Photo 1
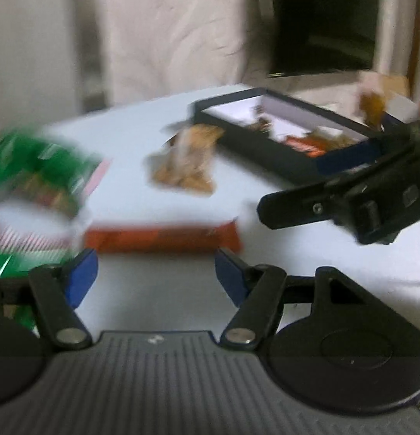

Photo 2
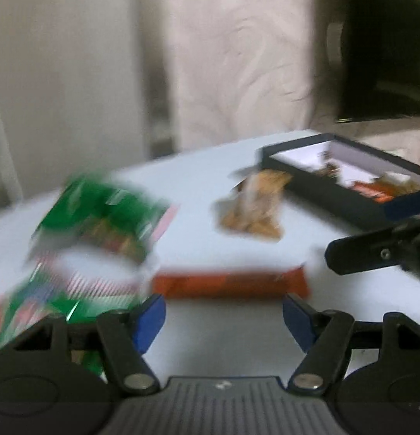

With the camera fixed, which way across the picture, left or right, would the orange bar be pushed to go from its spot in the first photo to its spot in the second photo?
right
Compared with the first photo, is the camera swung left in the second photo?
yes
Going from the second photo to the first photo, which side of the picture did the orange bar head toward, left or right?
left
